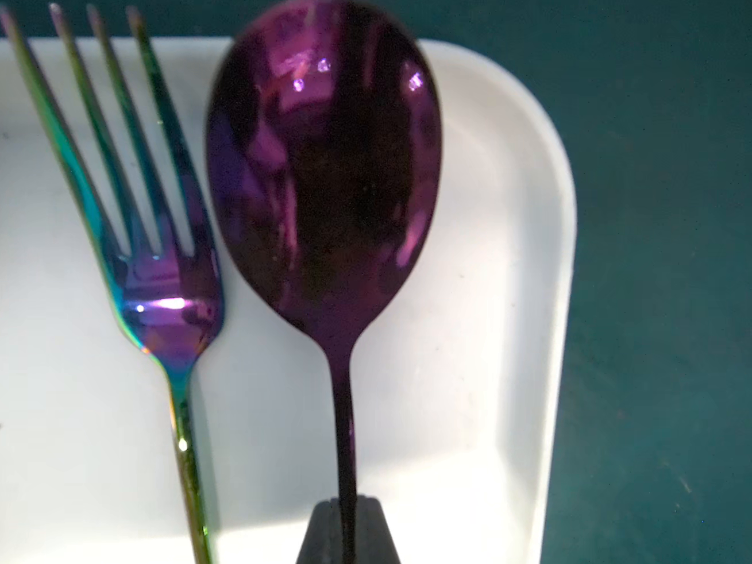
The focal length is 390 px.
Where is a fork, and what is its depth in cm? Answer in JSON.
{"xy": [165, 285], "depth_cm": 8.3}
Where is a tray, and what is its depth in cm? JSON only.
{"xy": [34, 400], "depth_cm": 9.1}
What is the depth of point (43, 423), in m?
0.092
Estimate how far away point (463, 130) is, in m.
0.087
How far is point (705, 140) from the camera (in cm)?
9.8
